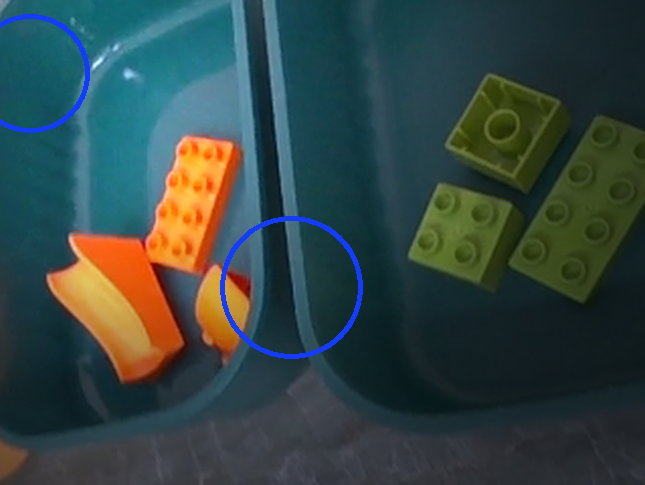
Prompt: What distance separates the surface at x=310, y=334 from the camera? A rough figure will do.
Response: 27 centimetres

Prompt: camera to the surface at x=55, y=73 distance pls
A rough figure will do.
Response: 44 centimetres

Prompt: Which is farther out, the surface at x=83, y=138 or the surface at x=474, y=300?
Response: The surface at x=83, y=138

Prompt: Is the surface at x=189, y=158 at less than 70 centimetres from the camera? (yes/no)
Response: Yes

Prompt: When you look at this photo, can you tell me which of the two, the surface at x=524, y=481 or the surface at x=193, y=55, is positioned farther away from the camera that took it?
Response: The surface at x=193, y=55

